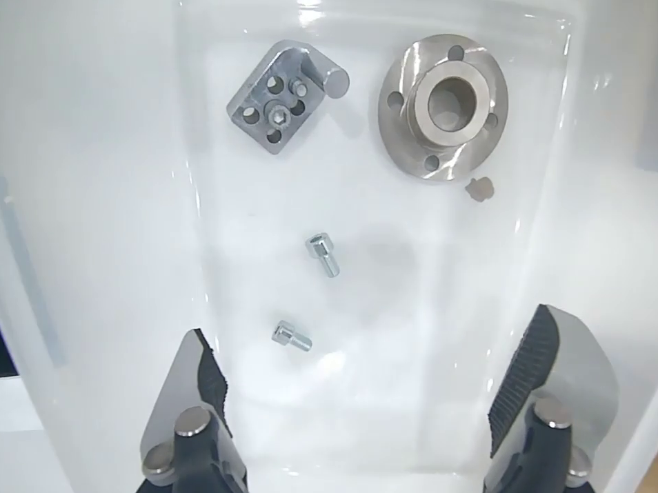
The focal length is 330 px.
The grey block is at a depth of 5 in.
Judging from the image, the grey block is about 2 in long.
